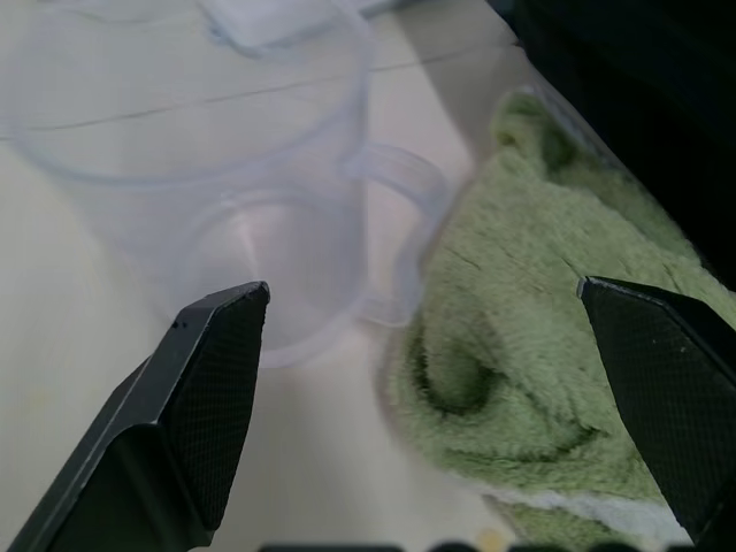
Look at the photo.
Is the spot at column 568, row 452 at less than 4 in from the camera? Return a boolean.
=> False
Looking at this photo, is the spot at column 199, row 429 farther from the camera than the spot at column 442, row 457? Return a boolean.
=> False
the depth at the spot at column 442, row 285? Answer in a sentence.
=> In this image, the depth of the spot at column 442, row 285 is roughly 6 in.
